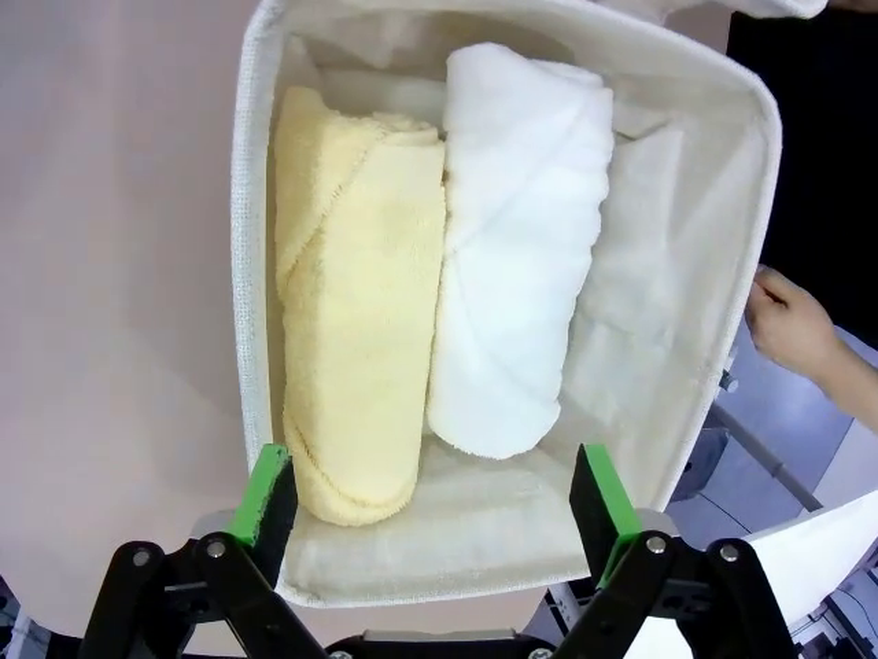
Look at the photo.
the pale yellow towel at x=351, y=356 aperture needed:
72 millimeters
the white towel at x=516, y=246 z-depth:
213 millimeters
